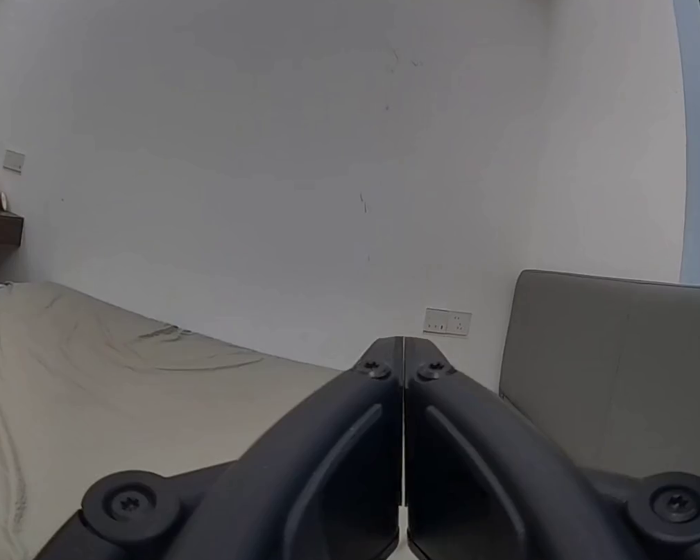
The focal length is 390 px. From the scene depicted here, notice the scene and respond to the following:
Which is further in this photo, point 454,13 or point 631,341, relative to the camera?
point 454,13

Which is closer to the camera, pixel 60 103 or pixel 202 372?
pixel 202 372

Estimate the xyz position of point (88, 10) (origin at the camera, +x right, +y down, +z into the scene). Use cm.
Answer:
(-144.4, -126.4, 143.8)

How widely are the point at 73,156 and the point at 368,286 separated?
146.2 centimetres

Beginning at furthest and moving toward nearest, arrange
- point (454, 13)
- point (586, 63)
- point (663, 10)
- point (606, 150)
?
point (454, 13), point (586, 63), point (606, 150), point (663, 10)

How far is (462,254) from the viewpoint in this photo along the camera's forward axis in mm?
1469

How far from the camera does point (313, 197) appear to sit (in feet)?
4.835

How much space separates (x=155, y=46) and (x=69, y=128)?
57.7 cm

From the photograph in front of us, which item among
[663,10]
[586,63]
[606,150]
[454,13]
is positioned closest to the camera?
[663,10]

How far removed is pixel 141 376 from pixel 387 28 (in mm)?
1562

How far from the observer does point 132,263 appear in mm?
1528

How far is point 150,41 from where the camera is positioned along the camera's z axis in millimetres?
1442

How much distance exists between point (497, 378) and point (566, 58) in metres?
1.317

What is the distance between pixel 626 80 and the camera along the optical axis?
82.0 cm

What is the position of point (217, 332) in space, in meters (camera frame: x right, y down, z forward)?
(-0.524, 0.223, 1.536)

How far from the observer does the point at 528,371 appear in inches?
47.45

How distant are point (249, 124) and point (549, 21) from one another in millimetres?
1433

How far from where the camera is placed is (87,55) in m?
1.459

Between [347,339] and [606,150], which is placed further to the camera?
[347,339]

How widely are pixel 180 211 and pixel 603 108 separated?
1590 millimetres

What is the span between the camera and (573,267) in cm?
110.7

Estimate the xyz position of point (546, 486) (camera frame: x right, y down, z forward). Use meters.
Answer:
(0.031, 0.037, 0.056)

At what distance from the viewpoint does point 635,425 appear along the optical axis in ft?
2.077
